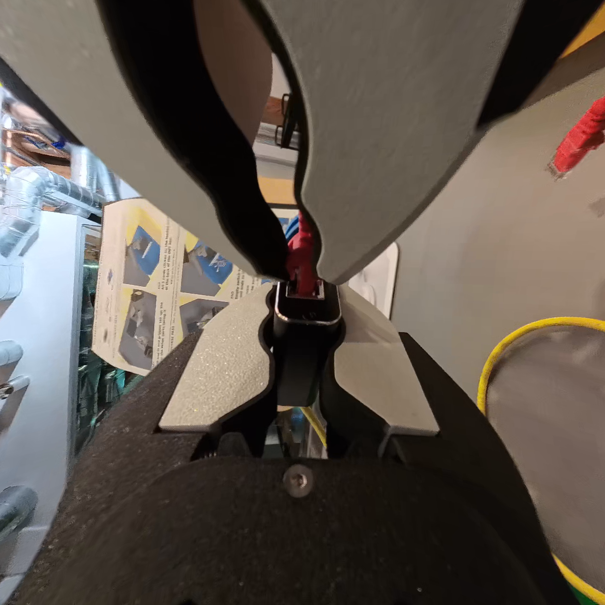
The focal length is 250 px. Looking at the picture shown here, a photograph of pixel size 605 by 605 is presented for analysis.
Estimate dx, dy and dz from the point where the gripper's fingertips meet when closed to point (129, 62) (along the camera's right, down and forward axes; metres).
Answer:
(-0.021, -0.023, -0.111)

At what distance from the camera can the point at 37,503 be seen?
2375mm

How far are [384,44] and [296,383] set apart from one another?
100 millimetres

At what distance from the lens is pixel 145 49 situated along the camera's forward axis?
0.111 ft

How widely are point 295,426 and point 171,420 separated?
13.438ft

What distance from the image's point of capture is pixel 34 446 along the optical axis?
233.0cm

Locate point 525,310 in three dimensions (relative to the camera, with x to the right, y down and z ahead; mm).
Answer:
(188, 7, 214)

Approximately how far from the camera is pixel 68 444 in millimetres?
2405

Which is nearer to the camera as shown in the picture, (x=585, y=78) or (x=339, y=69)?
(x=339, y=69)

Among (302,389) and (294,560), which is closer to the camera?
(294,560)

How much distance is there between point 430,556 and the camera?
4.1 cm

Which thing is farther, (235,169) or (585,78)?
(585,78)

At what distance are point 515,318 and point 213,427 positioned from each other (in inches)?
10.29

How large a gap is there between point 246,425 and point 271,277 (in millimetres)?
42

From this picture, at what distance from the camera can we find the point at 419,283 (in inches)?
13.51

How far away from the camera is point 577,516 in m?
0.171

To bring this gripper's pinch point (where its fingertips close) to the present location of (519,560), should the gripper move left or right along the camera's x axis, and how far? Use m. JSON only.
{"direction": "right", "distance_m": 0.038}

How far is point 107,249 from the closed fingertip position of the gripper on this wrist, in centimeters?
49.3

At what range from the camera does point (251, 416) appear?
0.069m

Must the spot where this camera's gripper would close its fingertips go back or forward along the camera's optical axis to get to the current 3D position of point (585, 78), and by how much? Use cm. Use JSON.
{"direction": "forward", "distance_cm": 4.5}

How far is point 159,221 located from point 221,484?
433 mm

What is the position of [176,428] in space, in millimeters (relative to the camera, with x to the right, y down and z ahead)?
(-31, 31, 62)

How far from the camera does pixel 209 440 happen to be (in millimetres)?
62

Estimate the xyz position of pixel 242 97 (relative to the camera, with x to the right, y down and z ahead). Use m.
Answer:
(-0.015, -0.051, 0.063)

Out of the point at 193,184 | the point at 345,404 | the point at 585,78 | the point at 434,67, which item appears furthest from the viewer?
the point at 585,78

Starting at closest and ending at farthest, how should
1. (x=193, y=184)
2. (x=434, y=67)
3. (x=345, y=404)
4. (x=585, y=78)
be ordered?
(x=434, y=67) → (x=193, y=184) → (x=345, y=404) → (x=585, y=78)

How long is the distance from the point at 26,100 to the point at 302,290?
6.9 centimetres
